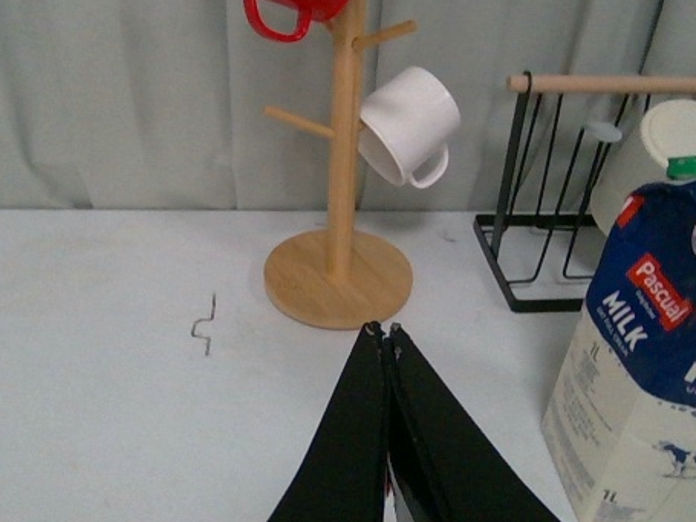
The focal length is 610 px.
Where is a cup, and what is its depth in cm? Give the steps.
Pixel: (412, 117)
Endpoints: (373, 168), (448, 92)
Span in the image = sqrt((448 - 373)^2 + (168 - 92)^2) = 107 px
Actual span ≈ 8.4 cm
Depth = focal length * actual span / span in the image = 610 * 8.4 / 107 = 47.9 cm
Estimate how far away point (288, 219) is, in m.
0.618
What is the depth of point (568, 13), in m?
0.510
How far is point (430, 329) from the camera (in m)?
0.483
